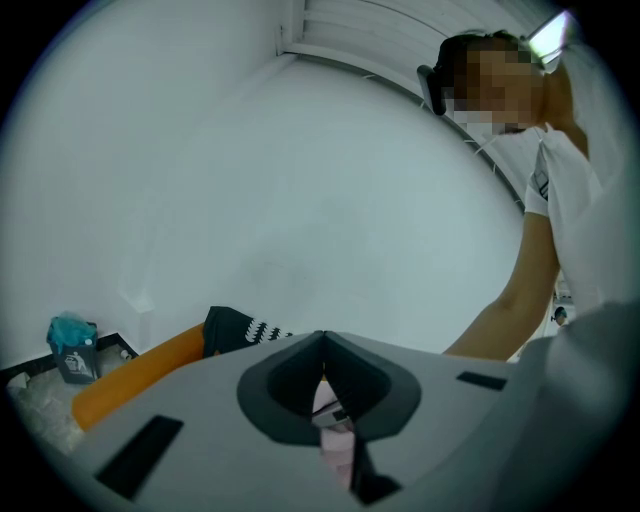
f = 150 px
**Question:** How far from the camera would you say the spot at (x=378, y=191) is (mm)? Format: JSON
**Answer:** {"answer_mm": 781}

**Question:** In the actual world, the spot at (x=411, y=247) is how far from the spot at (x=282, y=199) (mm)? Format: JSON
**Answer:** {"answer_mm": 752}

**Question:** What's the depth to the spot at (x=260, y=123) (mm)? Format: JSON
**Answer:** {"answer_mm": 715}

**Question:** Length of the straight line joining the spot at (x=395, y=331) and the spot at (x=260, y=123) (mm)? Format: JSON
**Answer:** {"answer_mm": 1472}

